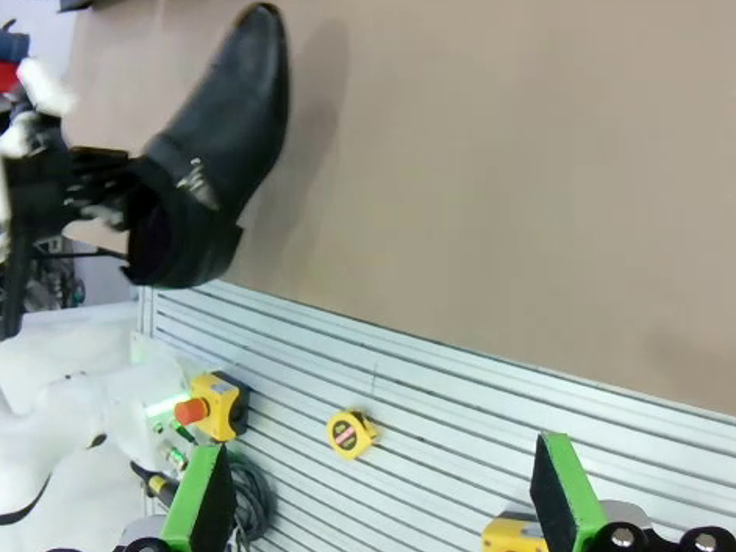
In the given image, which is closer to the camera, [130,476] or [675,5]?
[675,5]

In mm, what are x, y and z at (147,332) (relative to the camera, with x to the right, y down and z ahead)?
(-400, 101, 975)

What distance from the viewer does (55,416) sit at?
712 millimetres

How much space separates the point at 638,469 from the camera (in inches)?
19.52

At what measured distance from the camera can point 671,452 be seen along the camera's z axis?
1.559ft

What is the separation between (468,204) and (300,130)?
19.4 centimetres

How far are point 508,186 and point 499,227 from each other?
3.2 centimetres

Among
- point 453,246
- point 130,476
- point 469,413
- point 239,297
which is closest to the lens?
point 453,246

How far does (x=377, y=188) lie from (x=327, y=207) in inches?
2.33

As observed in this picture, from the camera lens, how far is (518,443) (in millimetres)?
575

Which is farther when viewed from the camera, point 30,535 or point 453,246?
point 30,535

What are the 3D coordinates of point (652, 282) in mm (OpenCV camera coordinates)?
(199, 4, 364)

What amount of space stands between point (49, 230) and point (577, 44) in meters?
0.435

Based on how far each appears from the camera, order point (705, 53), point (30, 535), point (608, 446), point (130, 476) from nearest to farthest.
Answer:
point (705, 53) < point (608, 446) < point (30, 535) < point (130, 476)

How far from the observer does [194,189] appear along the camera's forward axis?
0.462 metres

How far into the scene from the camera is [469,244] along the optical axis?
1.470ft

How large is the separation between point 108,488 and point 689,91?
7.391 ft

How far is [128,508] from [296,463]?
1.678 m

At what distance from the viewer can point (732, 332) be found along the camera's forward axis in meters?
0.331

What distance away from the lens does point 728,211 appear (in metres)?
0.328

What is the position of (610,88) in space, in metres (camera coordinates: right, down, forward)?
(0.174, -0.136, 0.369)

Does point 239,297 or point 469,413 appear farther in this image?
point 239,297

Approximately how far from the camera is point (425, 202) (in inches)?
18.42
